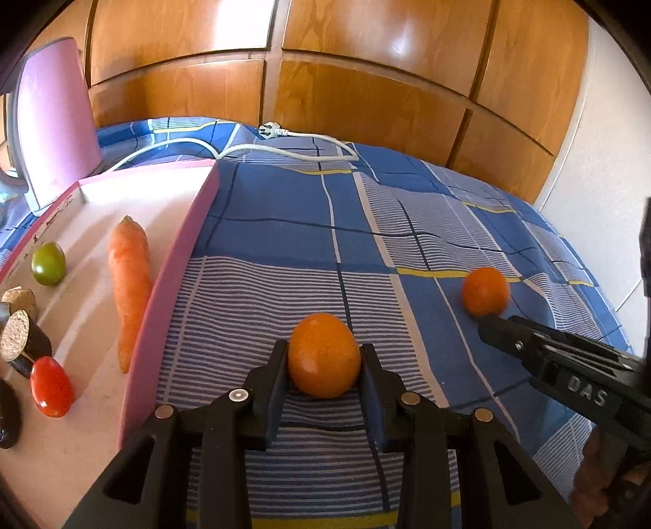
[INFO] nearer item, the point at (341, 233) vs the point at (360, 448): the point at (360, 448)
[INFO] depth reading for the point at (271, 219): 0.200 meters
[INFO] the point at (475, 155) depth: 0.429 meters
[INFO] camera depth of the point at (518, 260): 0.241 meters
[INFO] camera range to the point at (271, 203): 0.214 meters
